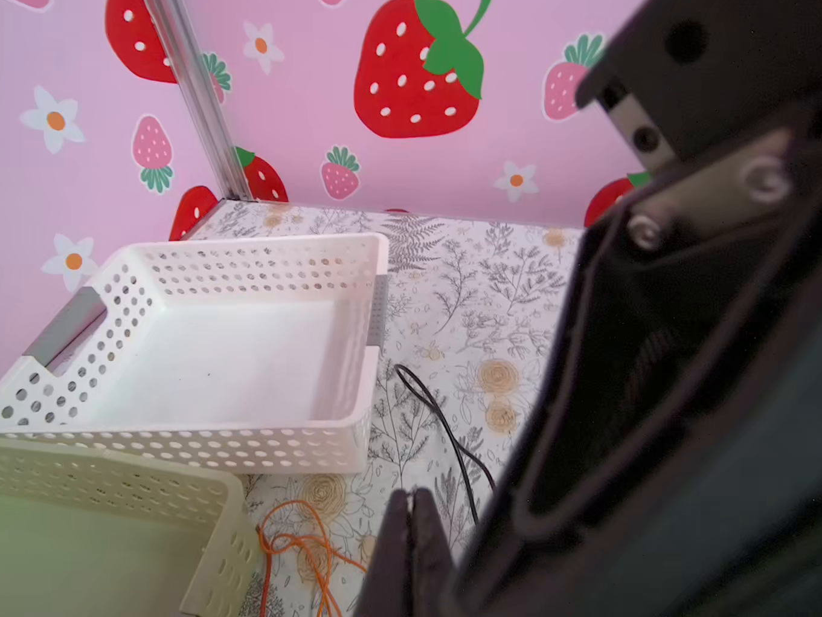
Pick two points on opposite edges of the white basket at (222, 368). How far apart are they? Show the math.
Real size: about 29.6 cm
Edge pixels: (25, 353), (378, 353)
Size in pixels = 378 - 25 = 353 px
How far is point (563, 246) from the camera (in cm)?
51.9
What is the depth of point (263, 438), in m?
0.290
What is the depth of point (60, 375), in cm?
35.6
